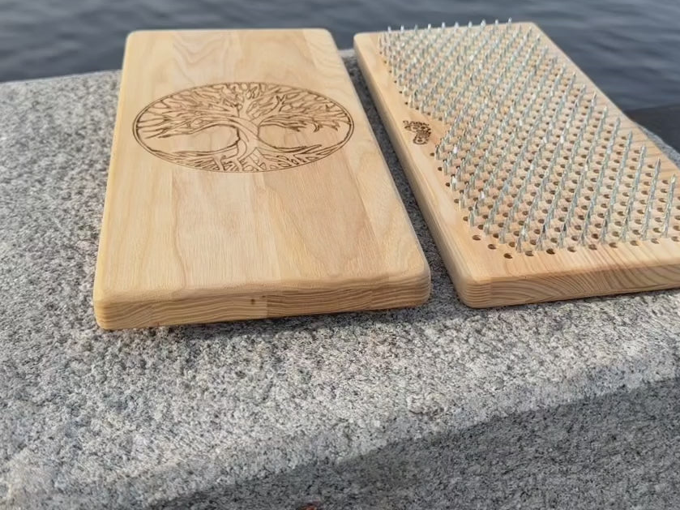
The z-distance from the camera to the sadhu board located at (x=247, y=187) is 69.7 cm.
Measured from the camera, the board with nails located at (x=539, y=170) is 73.6 cm away.
